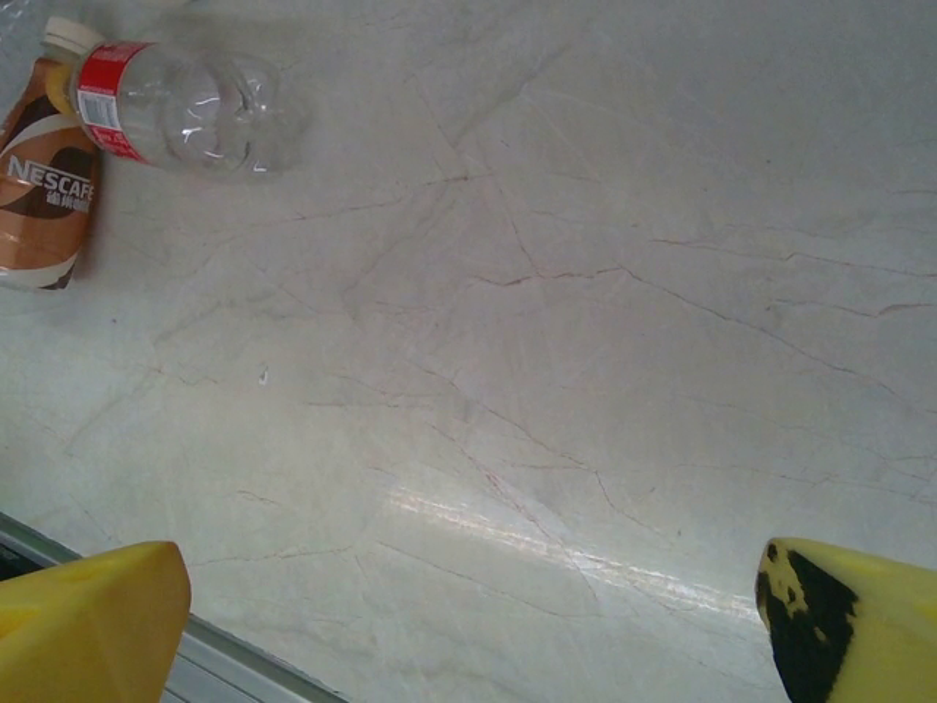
Which way should the gripper move sideways to back away from the brown bottle seen at (50,161), left or right, from the camera's view?
Answer: right
Seen from the camera, would moving rightward make the gripper's sideways miss of the brown bottle seen at (50,161) worse?
Answer: yes
If a banner gradually covered the image from the bottom up, which of the brown bottle seen at (50,161) or the white bottle cap seen at (66,35) would be hidden first?
Answer: the brown bottle
